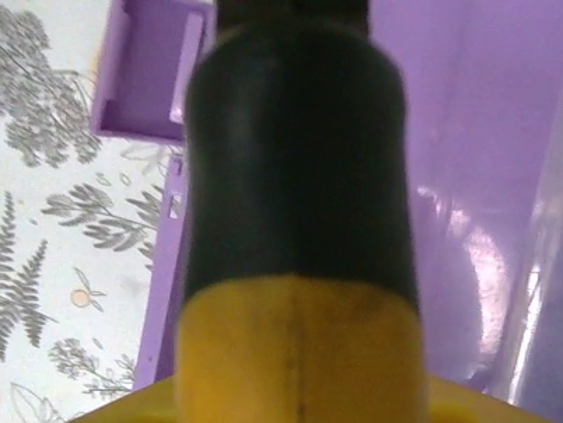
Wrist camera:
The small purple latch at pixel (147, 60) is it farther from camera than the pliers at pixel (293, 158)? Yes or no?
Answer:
Yes
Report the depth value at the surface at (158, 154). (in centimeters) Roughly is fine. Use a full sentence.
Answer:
The distance between the lens and the surface at (158, 154) is 24 cm.
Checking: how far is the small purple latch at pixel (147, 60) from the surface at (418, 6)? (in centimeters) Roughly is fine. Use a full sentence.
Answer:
The 3D distance between the small purple latch at pixel (147, 60) and the surface at (418, 6) comes to 11 cm.
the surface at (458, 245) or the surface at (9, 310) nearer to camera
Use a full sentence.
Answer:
Depth-wise, of the surface at (458, 245) and the surface at (9, 310), the nearer is the surface at (458, 245).
